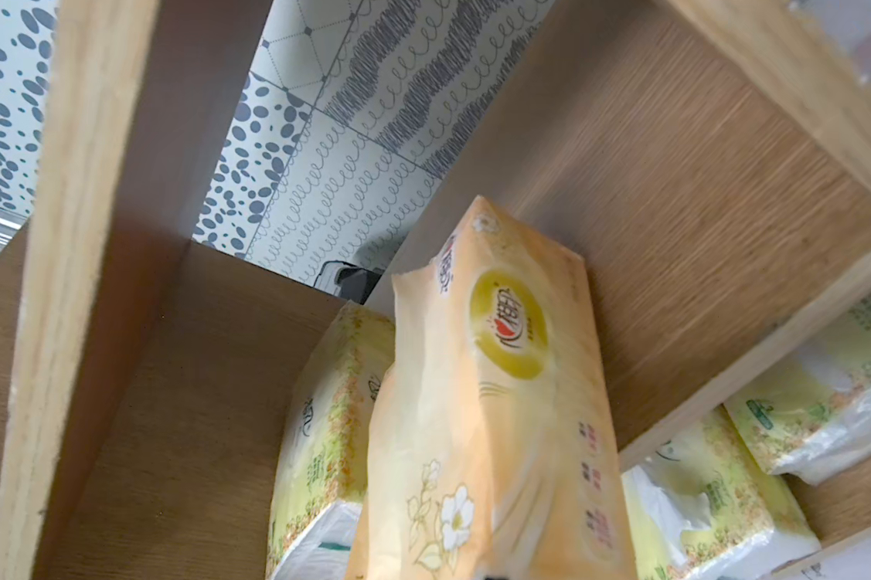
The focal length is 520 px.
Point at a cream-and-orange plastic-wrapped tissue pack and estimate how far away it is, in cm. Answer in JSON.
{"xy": [493, 466], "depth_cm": 11.4}
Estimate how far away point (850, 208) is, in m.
0.124
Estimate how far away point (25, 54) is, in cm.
49.1
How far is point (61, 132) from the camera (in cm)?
8.0
